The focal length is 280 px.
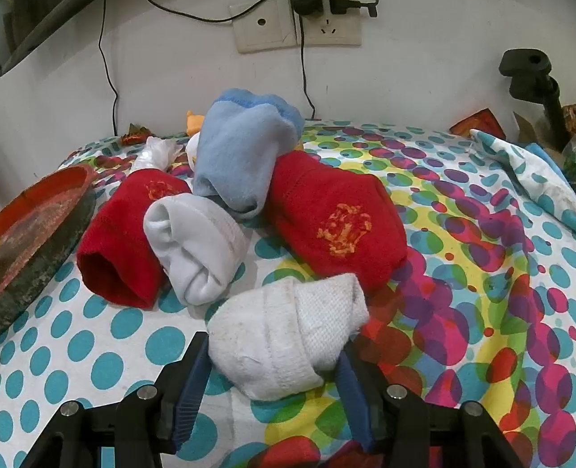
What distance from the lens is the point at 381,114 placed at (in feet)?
1.16

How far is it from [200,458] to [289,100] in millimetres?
413

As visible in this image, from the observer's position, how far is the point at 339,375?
9.5 centimetres

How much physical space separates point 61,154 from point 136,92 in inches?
12.99

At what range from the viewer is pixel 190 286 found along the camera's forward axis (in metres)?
0.13

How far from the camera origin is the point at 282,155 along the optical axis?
0.18 meters

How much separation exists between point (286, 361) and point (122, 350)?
105 mm

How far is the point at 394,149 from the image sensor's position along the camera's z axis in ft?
0.95

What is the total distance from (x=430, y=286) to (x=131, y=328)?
180mm

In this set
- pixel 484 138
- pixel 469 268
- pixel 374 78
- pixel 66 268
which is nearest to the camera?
pixel 469 268

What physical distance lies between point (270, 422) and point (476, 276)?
14.7 cm

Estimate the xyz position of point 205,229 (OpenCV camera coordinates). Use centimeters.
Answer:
(-3.9, -0.3, 12.6)

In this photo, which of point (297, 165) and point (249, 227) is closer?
point (297, 165)

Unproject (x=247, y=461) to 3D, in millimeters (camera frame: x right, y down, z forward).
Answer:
(-13, 81, 73)

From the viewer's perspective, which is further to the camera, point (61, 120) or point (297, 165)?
point (61, 120)

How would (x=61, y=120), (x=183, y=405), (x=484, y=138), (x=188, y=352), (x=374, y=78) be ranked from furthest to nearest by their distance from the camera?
(x=61, y=120) > (x=374, y=78) > (x=484, y=138) > (x=188, y=352) > (x=183, y=405)

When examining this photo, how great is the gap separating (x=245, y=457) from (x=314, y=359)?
0.05 meters

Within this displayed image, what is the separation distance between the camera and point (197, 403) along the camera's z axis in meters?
0.08

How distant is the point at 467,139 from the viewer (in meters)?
0.32

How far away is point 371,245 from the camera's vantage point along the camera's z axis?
0.13m

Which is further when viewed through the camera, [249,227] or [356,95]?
[356,95]

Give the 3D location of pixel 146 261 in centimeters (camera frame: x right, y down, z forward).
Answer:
(-8.5, 1.5, 15.0)

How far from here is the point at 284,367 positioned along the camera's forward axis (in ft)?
0.30
